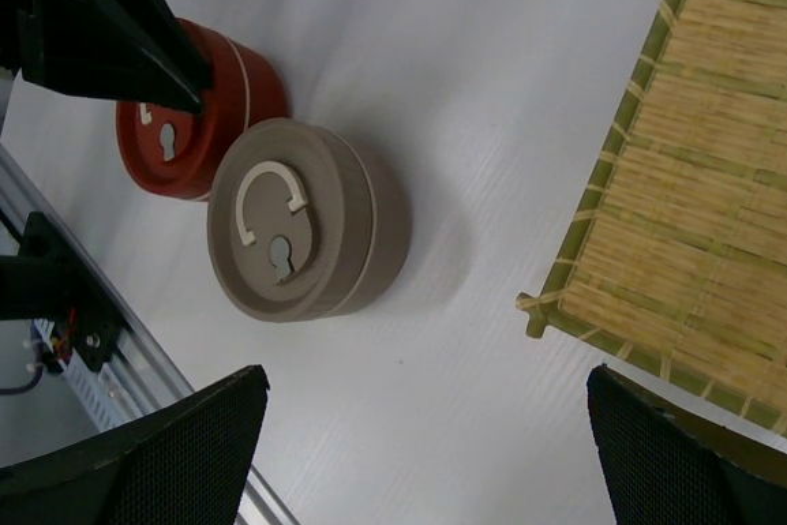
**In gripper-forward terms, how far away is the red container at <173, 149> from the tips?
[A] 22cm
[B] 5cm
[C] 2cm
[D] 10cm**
[A]

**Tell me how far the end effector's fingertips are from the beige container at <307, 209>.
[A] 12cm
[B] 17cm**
[B]

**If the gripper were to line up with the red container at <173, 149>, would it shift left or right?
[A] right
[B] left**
[B]

